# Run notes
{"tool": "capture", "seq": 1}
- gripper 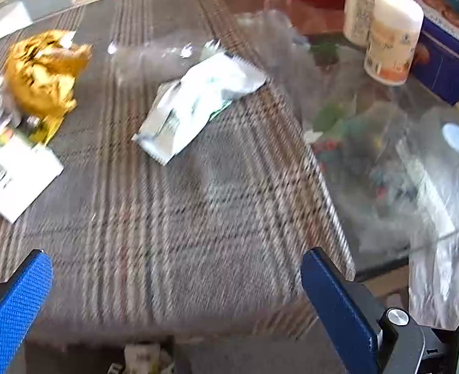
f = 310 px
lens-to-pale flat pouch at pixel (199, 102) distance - 240 millimeters
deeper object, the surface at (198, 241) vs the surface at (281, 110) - The surface at (281, 110)
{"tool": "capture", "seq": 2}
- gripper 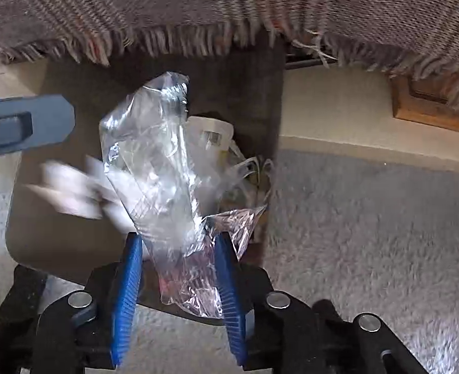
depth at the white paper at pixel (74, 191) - 198 millimeters
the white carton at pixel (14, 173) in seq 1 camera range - 209 millimeters
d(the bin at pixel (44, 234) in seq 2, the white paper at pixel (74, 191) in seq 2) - 40 millimeters
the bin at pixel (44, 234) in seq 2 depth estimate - 193 millimeters
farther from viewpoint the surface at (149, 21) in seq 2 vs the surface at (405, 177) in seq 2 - The surface at (405, 177) in seq 2
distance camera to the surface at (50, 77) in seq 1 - 231 millimeters
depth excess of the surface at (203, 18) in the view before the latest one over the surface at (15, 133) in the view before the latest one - 127 millimeters
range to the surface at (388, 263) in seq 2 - 370 millimeters
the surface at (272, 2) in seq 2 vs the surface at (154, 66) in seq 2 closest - The surface at (272, 2) in seq 2
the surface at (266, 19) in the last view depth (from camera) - 156 millimeters
